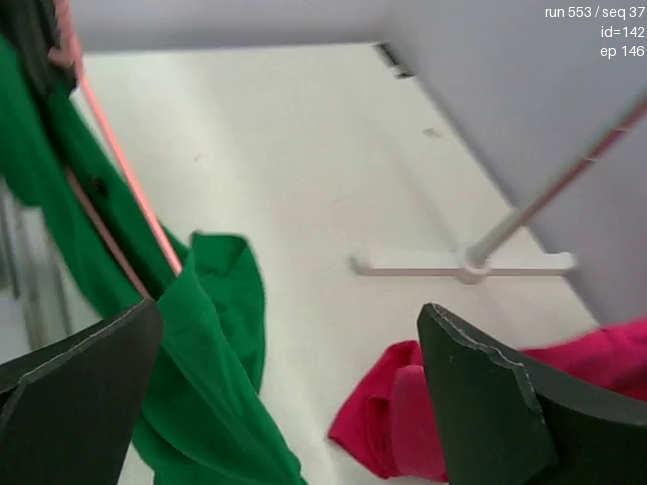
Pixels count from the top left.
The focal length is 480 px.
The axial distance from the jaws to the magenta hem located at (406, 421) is 2.7 inches.
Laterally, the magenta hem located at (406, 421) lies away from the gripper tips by 3.6 inches right.
